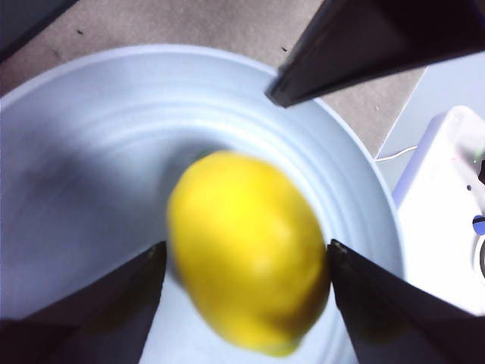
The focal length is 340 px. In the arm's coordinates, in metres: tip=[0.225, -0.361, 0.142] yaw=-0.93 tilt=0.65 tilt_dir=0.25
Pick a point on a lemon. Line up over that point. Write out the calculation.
Lemon: at (247, 249)
Spot straight below the gripper: (248, 252)
Error right in the picture ≈ -0.005 m
Error up in the picture ≈ 0.000 m
Picture right, in the arm's axes = (cos(yaw), sin(yaw)) = (cos(-0.93), sin(-0.93)) = (0.598, -0.802)
Picture up, in the arm's axes = (-sin(yaw), cos(yaw)) = (0.802, 0.598)
Move = error right · picture right + error up · picture up = -0.005 · (0.598, -0.802) + 0.000 · (0.802, 0.598) = (-0.003, 0.004) m
New position = tip + move = (0.225, -0.361) + (-0.003, 0.004) = (0.222, -0.357) m
Distance to move = √((-0.003)² + 0.004²) = 0.005 m
Lined up already (within 0.02 m)? 0.005 < 0.02, so yes
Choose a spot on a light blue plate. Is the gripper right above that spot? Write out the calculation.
Light blue plate: at (76, 152)
Spot straight below the gripper: (248, 252)
Error right in the picture ≈ -0.078 m
Error up in the picture ≈ 0.057 m
Picture right, in the arm's axes = (cos(yaw), sin(yaw)) = (cos(-0.93), sin(-0.93)) = (0.598, -0.802)
Picture up, in the arm's axes = (-sin(yaw), cos(yaw)) = (0.802, 0.598)
Move = error right · picture right + error up · picture up = -0.078 · (0.598, -0.802) + 0.057 · (0.802, 0.598) = (-0.001, 0.097) m
New position = tip + move = (0.225, -0.361) + (-0.001, 0.097) = (0.224, -0.264) m
Distance to move = √((-0.001)² + 0.097²) = 0.097 m
Lined up (within 0.02 m)? 0.097 ≥ 0.02, so no
